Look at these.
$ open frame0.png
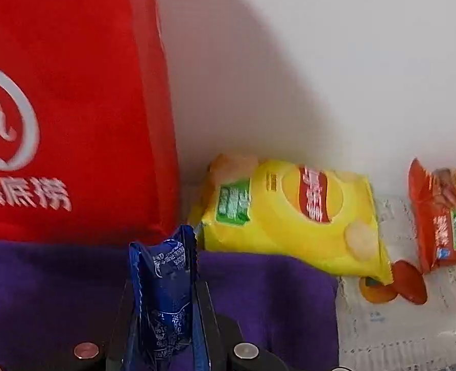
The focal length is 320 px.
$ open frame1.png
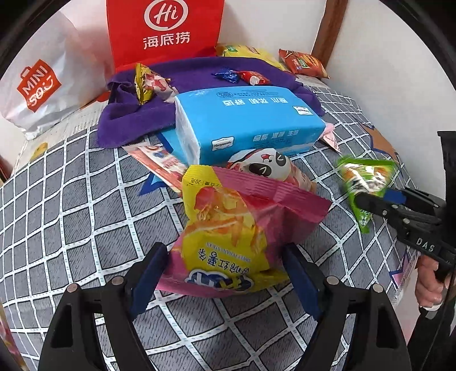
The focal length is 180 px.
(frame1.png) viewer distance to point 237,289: 0.102m
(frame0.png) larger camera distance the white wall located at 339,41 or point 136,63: the white wall located at 339,41
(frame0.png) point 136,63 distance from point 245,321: 0.185m
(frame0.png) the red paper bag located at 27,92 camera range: 0.144m
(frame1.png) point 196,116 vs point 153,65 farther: point 153,65
